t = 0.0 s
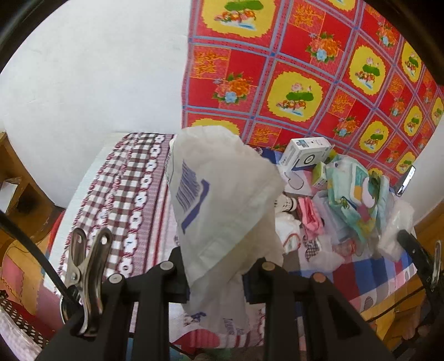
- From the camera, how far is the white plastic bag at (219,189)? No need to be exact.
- 6cm.
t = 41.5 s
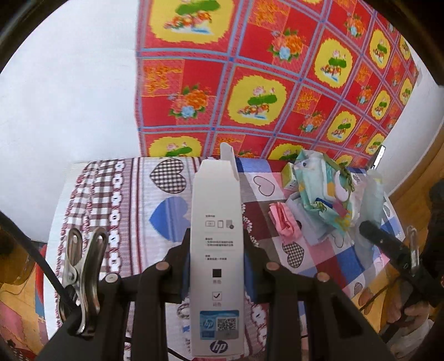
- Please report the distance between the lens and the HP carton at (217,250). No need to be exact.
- 9cm.
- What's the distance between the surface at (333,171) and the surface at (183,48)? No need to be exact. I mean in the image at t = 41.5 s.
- 37cm.
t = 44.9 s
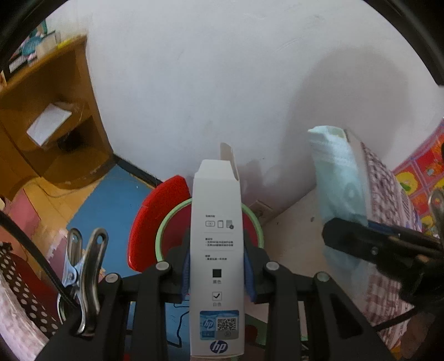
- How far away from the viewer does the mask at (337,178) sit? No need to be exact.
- 8cm.
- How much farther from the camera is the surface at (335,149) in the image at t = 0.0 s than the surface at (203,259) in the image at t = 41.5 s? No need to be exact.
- 28cm.
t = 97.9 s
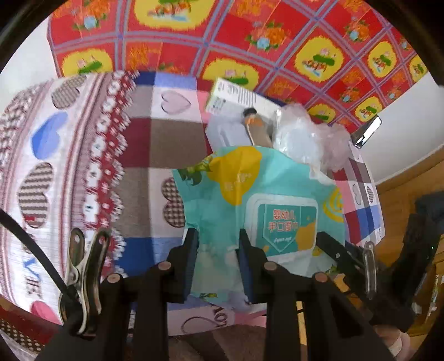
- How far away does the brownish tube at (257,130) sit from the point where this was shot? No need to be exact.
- 22cm.
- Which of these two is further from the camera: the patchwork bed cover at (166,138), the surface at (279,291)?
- The patchwork bed cover at (166,138).
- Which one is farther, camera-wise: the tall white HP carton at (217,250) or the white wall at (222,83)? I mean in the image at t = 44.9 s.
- The white wall.
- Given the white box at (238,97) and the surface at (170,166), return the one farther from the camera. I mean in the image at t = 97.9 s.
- The white box at (238,97).
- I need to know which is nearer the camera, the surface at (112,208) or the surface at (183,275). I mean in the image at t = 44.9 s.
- The surface at (183,275).
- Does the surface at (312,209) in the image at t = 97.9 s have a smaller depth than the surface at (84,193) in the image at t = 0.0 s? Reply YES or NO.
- YES.
